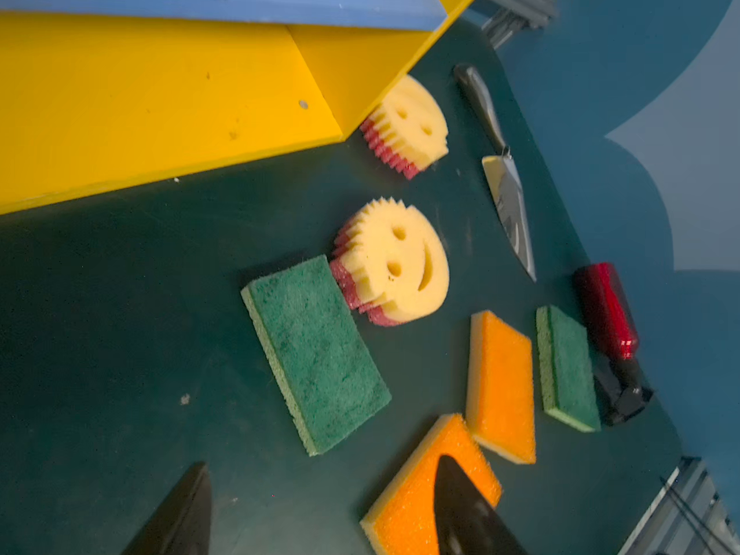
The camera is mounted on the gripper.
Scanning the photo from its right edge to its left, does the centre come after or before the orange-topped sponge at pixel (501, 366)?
after
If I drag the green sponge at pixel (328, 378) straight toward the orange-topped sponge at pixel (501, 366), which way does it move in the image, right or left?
right
